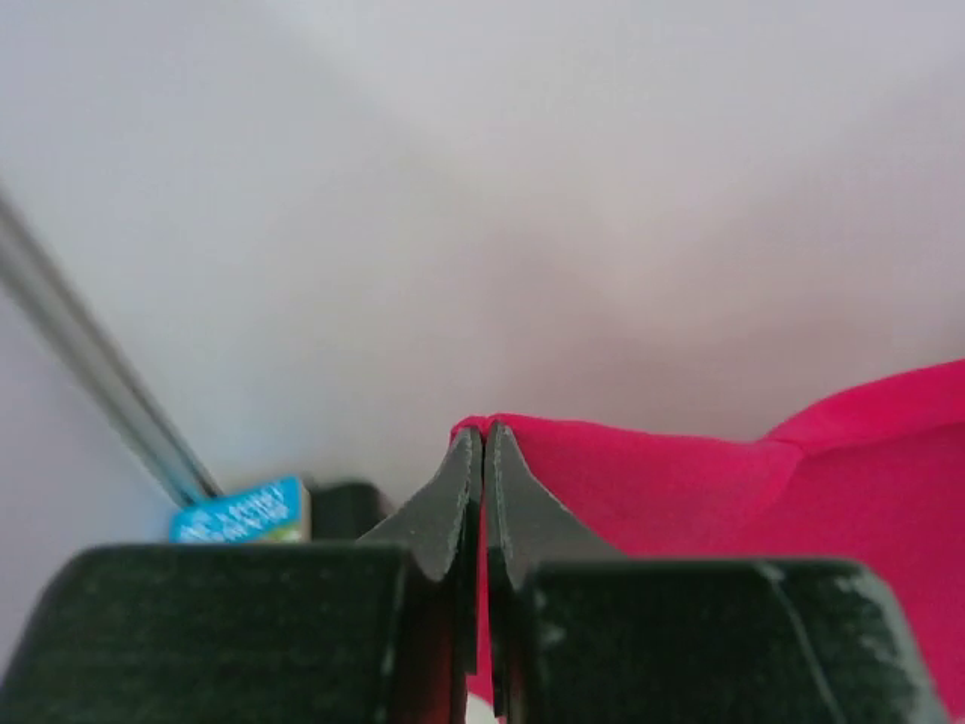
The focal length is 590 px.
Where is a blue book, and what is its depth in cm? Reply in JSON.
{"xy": [242, 513], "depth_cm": 58.0}
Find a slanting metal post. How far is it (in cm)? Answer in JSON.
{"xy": [91, 362], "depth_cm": 47.4}
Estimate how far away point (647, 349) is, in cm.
54.6
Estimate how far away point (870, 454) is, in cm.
28.2
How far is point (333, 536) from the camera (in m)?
0.581
